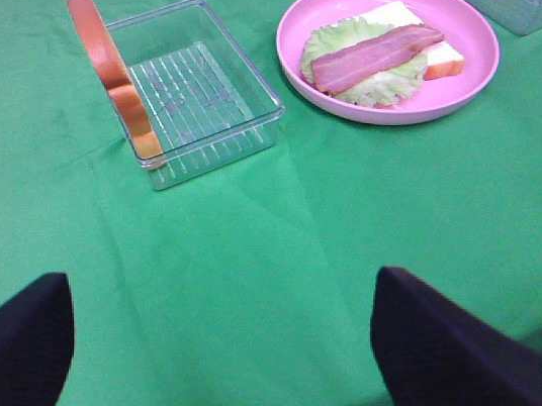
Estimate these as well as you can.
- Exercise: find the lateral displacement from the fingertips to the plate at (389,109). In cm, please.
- Right by 16.4 centimetres
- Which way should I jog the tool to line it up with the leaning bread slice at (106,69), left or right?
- Left
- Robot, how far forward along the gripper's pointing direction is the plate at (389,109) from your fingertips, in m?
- 0.359 metres
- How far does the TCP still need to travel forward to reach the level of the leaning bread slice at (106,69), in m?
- 0.266 metres
